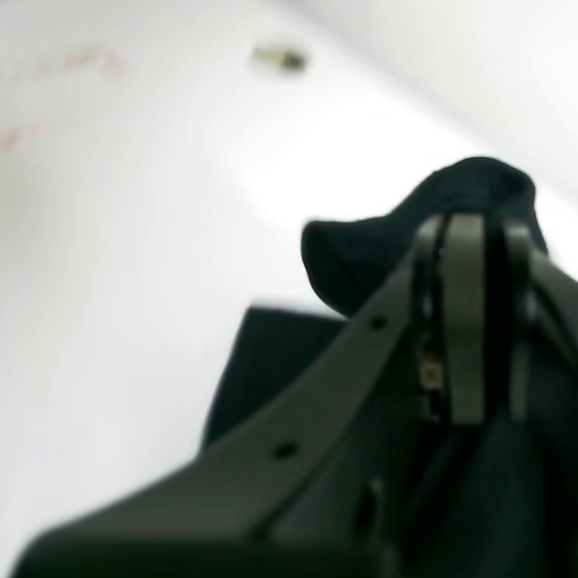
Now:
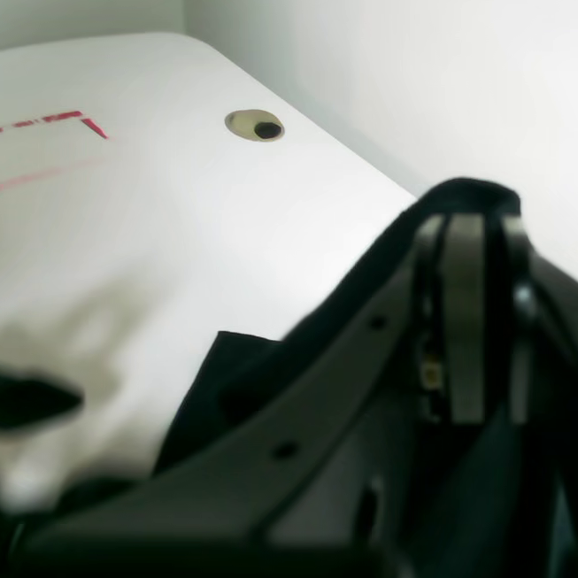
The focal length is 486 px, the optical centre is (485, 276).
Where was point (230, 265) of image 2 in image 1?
[258, 206]
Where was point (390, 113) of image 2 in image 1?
[421, 41]
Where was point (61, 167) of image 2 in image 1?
[76, 107]
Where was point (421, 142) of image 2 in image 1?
[456, 72]
